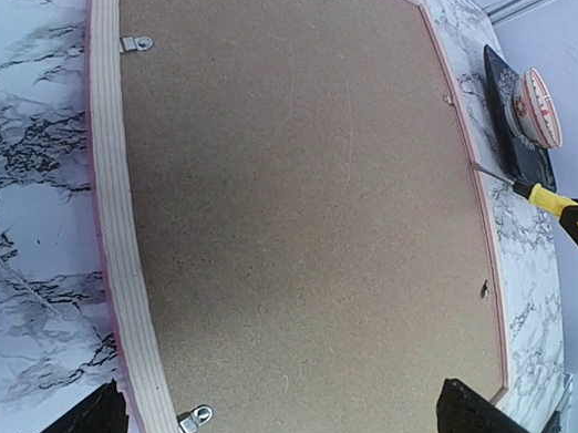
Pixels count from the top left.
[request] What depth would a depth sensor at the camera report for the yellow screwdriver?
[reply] 0.260 m
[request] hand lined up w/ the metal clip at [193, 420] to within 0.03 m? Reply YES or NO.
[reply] NO
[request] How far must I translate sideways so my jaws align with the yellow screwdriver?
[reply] Right by 0.216 m
